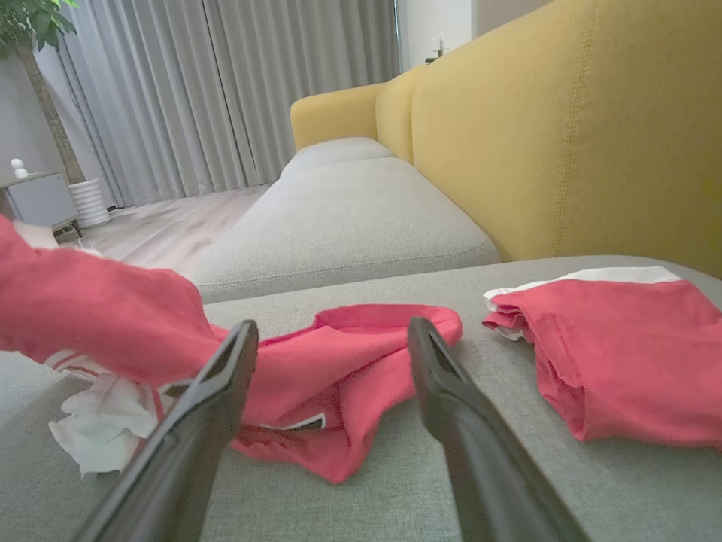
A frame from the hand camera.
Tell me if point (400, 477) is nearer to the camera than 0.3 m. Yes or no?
yes
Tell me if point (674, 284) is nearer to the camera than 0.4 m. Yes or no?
yes
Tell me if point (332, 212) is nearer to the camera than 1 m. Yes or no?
yes
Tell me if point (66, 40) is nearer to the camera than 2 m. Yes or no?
no
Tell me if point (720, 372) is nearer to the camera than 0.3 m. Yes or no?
yes
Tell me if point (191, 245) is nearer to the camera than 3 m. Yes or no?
yes
